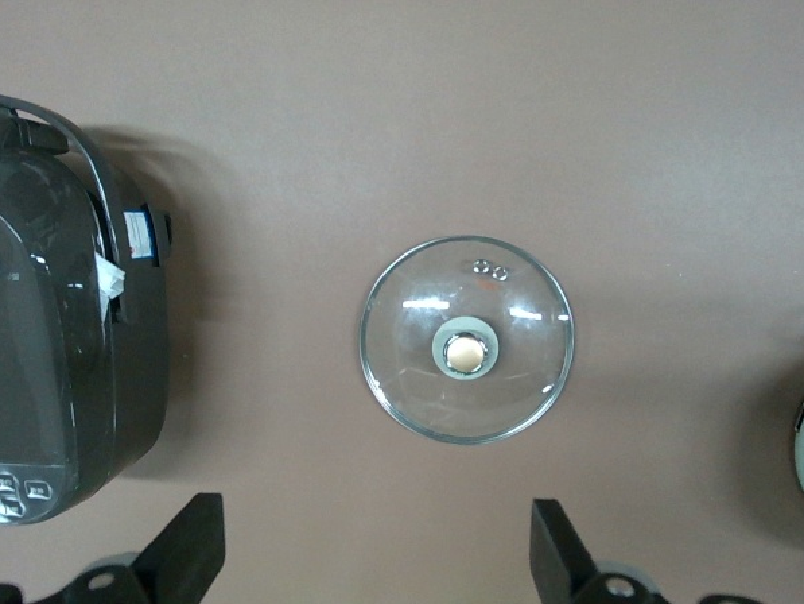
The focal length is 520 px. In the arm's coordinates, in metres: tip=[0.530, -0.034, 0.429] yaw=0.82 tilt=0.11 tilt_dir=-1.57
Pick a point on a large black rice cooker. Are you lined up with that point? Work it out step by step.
Large black rice cooker: at (57, 310)
Going straight down, the gripper lands at: (432, 322)
Gap right in the image ≈ -0.307 m
Gap up in the image ≈ 0.039 m
Image right, in the arm's axes = (cos(yaw), sin(yaw)) = (cos(0.82), sin(0.82)) = (0.682, 0.731)
Image up, in the arm's axes = (-sin(yaw), cos(yaw)) = (-0.731, 0.682)
Move = gap right · image right + gap up · image up = -0.307 · (0.682, 0.731) + 0.039 · (-0.731, 0.682) = (-0.238, -0.198) m
New position = tip + move = (0.530, -0.034) + (-0.238, -0.198) = (0.292, -0.232) m
Length of the move = √((-0.238)² + (-0.198)²) = 0.310 m
Lined up (within 0.02 m)? 0.310 ≥ 0.02, so no
